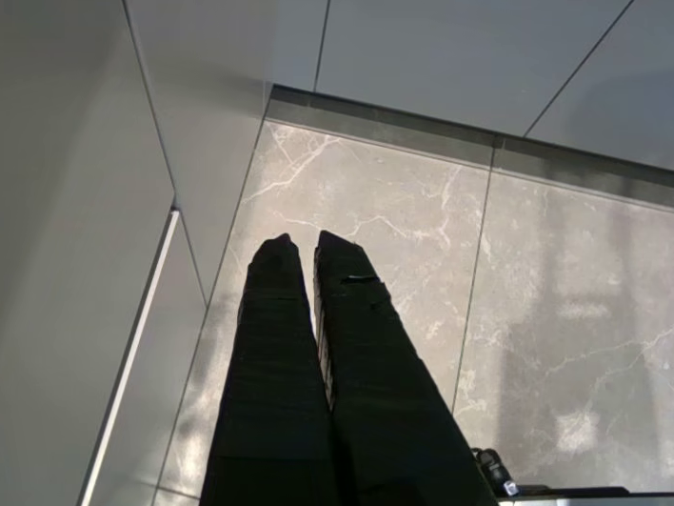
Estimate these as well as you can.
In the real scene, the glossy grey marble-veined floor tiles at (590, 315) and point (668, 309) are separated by 112 mm, point to point.
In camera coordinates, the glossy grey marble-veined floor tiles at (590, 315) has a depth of 919 mm.
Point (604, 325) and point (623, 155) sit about 235 mm from each other.
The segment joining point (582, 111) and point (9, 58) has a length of 782 mm.
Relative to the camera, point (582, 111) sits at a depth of 846 mm.
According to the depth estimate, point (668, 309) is 938 mm from the camera.
